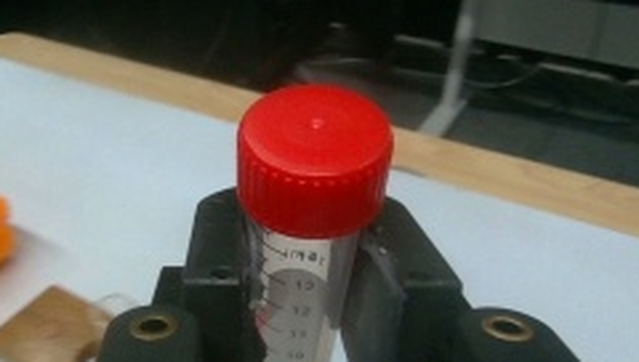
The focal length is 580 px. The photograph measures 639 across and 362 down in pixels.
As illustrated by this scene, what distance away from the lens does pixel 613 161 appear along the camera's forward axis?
1.68 m

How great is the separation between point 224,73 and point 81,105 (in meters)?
1.24

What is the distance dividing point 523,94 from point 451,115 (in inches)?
13.16

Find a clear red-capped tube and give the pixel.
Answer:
(310,270)

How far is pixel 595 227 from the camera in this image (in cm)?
41.6

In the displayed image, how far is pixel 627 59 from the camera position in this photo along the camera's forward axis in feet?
5.28

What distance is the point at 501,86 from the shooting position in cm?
199.4

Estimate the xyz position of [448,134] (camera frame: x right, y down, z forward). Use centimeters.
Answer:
(36.3, -13.2, 174.3)

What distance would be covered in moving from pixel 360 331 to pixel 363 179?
0.090 feet

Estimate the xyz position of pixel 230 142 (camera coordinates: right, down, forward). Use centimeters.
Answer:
(-7.5, -3.2, 47.8)

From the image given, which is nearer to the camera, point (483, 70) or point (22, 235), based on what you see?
point (22, 235)

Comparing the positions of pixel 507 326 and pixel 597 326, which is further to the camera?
pixel 597 326

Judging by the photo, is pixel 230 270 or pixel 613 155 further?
pixel 613 155

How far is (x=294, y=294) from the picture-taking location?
0.08m

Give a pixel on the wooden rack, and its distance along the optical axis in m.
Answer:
[75, 350], 0.194 m

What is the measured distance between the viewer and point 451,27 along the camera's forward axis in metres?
2.21

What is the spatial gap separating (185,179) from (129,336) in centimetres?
37.9

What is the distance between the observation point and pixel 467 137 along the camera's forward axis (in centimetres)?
173.6

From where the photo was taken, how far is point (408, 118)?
1.81 meters
